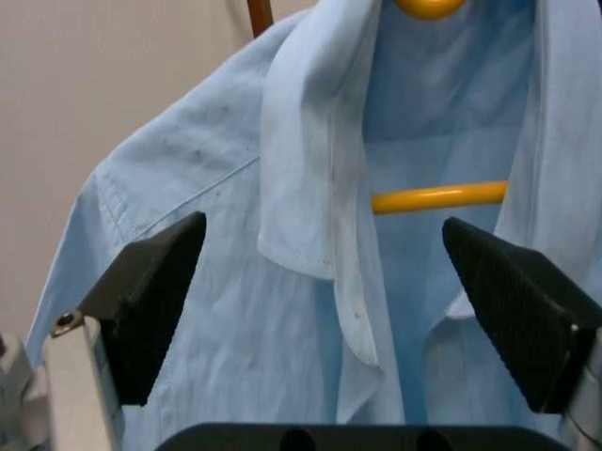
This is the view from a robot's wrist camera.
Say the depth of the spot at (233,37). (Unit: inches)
Around 28.1in.

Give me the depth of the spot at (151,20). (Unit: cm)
Somewhere near 55.8cm.

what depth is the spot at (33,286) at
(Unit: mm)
Maybe 429mm.

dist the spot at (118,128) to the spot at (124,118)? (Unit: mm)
approx 16mm

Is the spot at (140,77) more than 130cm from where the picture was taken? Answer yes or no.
no

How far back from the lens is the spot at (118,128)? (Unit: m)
Around 0.521m.

